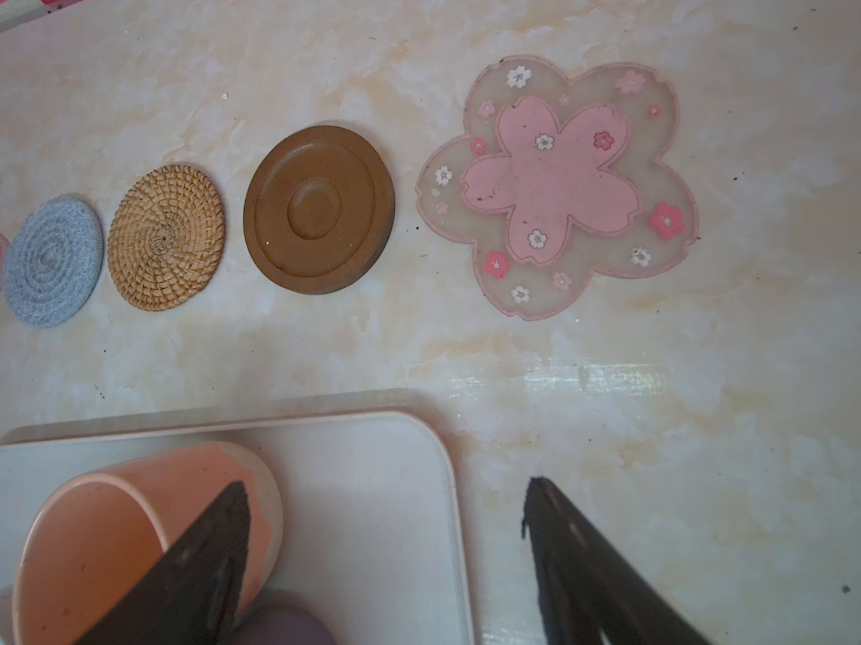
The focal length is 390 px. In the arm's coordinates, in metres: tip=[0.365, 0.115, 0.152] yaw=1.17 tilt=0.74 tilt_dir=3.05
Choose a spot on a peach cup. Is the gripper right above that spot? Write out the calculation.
Peach cup: pixel (136, 538)
Where the gripper would land: (450, 437)
Error right in the picture ≈ -0.169 m
Error up in the picture ≈ -0.051 m
Picture right, in the arm's axes = (cos(yaw), sin(yaw)) = (cos(1.17), sin(1.17)) = (0.390, 0.921)
Picture up, in the arm's axes = (-sin(yaw), cos(yaw)) = (-0.921, 0.390)
Move = error right × picture right + error up × picture up = -0.169 × (0.390, 0.921) + (-0.051) × (-0.921, 0.390) = (-0.019, -0.176) m
Target = tip + move = (0.365, 0.115) + (-0.019, -0.176) = (0.346, -0.061) m
Distance to move = √((-0.019)² + (-0.176)²) = 0.177 m
Lined up (within 0.02 m)? 0.177 ≥ 0.02, so no
